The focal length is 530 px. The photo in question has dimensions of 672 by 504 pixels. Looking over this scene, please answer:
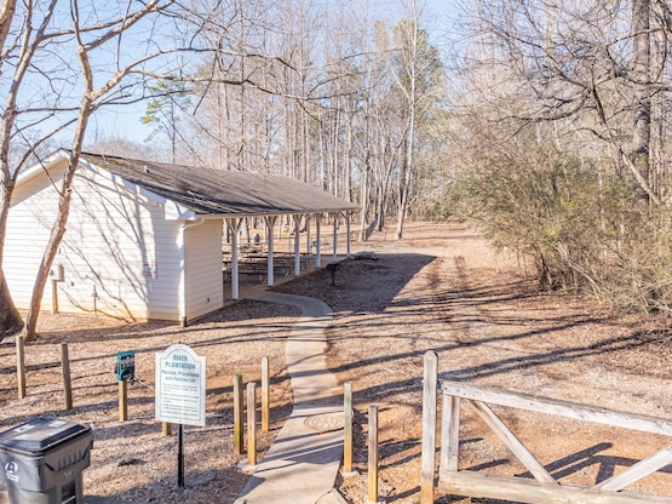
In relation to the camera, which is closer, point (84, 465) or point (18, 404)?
point (84, 465)

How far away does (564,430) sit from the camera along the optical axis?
6.22 meters

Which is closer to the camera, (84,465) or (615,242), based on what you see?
(84,465)

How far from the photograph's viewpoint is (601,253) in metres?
11.9

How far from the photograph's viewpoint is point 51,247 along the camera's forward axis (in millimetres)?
9922

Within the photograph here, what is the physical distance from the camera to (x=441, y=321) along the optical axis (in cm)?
1220

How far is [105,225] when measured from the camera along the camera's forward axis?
487 inches

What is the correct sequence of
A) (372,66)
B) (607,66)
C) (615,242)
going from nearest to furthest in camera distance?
1. (607,66)
2. (615,242)
3. (372,66)

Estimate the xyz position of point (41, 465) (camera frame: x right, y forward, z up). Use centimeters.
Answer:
(-217, 391, -158)

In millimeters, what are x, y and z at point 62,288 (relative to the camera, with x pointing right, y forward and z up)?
(-6707, 13019, -906)

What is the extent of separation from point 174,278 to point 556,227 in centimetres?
896

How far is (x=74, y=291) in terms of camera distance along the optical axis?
12884mm

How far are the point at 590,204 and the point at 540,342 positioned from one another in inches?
145

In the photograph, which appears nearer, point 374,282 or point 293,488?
point 293,488

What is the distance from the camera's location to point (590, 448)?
226 inches

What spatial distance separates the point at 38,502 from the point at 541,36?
32.5ft

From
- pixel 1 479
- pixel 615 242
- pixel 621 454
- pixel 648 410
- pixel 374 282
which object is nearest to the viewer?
pixel 1 479

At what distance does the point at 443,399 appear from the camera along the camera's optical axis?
4.47m

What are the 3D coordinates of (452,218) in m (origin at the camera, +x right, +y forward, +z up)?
(4.23, 19.25, 1.21)

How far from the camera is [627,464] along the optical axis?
536 centimetres

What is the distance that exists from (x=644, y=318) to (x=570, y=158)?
15.0 ft

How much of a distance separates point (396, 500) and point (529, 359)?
5.44 metres

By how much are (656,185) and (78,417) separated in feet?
38.7
